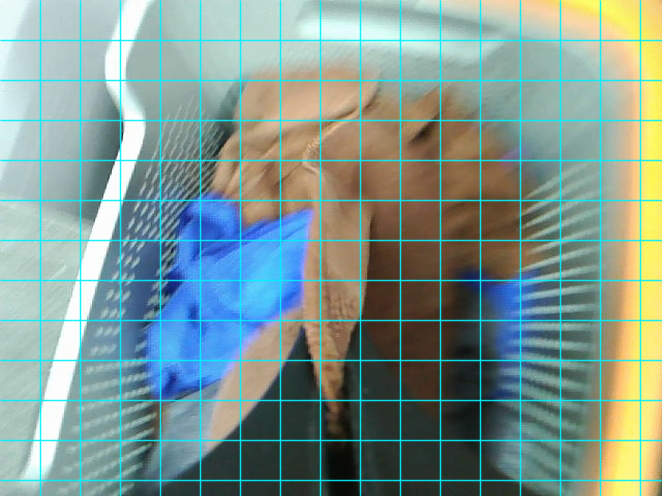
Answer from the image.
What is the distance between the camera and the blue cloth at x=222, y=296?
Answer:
13.3 inches
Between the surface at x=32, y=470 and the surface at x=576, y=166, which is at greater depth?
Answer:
the surface at x=576, y=166
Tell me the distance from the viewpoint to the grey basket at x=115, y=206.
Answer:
10.7 inches
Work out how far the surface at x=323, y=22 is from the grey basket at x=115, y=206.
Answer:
6.1 inches
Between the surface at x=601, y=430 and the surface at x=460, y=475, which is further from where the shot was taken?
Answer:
the surface at x=601, y=430
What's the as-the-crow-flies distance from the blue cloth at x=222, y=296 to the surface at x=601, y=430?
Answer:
8.8 inches
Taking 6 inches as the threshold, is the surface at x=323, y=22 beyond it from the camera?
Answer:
yes
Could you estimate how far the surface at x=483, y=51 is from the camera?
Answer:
11.4 inches
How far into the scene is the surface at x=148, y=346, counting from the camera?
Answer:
13.4 inches
